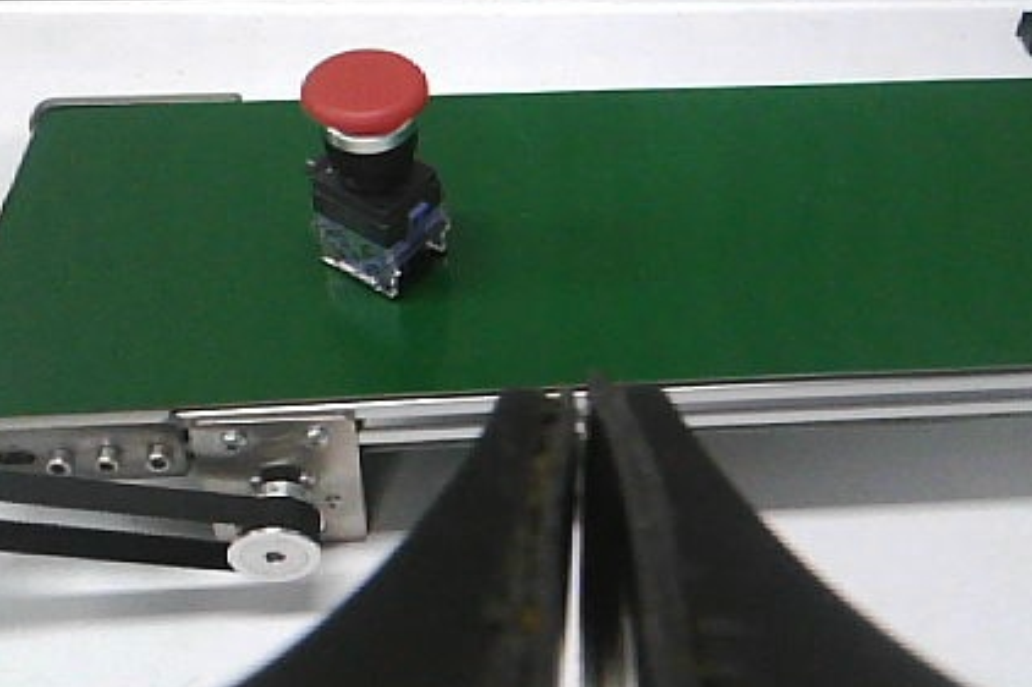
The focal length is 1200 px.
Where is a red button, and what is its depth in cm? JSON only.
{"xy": [360, 94], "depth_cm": 35.7}
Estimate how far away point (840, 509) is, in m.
0.425
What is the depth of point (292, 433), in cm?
36.6
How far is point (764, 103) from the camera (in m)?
0.481
